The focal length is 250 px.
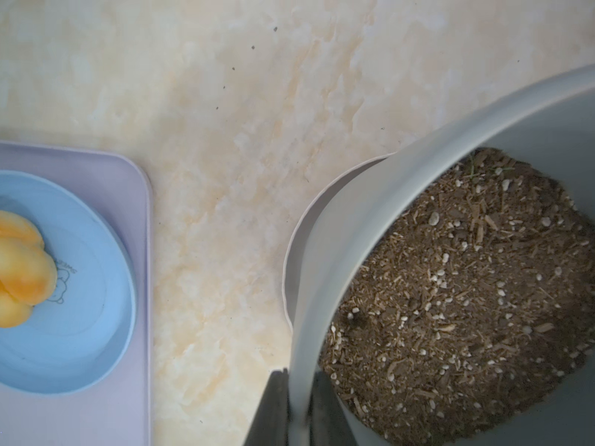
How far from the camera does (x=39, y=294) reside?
0.210 metres

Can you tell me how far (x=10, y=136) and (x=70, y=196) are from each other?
83 millimetres

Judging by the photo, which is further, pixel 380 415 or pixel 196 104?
pixel 196 104

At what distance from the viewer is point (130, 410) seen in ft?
0.836

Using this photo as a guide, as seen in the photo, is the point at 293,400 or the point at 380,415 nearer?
the point at 293,400

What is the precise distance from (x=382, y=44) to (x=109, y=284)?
314mm

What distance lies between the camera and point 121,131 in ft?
0.704

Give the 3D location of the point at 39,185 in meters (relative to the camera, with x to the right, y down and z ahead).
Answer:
(-0.222, -0.030, 0.207)

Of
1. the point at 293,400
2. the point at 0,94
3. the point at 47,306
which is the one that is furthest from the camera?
the point at 47,306

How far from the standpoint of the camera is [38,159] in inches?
8.49

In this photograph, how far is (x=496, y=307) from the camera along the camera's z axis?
14.3 cm

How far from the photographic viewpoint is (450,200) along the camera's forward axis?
5.17 inches

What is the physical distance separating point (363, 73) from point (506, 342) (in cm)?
20.2

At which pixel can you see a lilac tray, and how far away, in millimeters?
(42, 416), 254 millimeters

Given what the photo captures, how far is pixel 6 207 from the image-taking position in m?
0.215

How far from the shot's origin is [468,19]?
0.208m

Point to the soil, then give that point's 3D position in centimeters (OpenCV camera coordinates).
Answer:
(467,289), at (9.5, 3.5, 14.2)

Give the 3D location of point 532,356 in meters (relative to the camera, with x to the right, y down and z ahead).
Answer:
(0.134, 0.072, 0.144)

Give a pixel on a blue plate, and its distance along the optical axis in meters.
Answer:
[79, 316], 0.235 meters

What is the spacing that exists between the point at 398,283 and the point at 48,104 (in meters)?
0.308
